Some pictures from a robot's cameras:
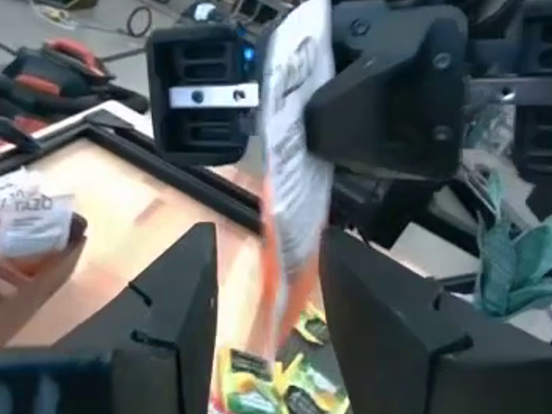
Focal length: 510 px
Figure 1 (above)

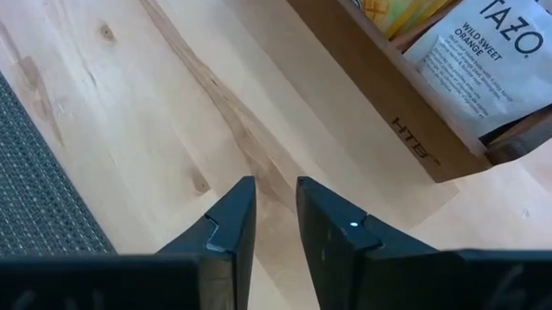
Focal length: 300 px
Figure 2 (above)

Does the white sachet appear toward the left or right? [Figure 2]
right

